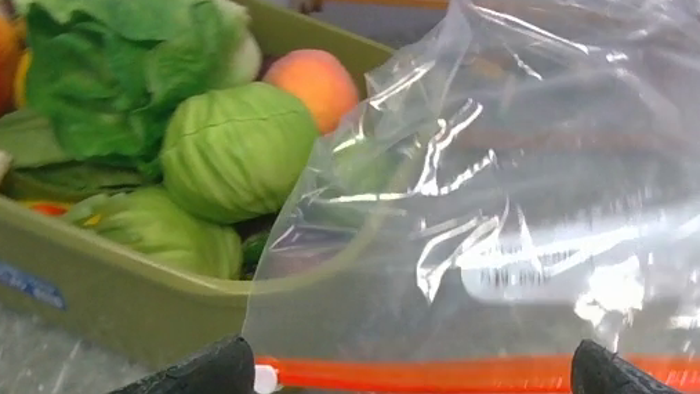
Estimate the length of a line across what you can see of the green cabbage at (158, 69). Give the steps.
Physical span ≈ 15.3 cm
Opposite edges: (27, 88), (259, 56)
Span in the image = √((259 − 27)² + (88 − 56)²) = 234 px
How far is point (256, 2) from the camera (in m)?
0.482
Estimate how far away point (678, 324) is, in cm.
23.2
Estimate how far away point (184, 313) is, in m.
0.330
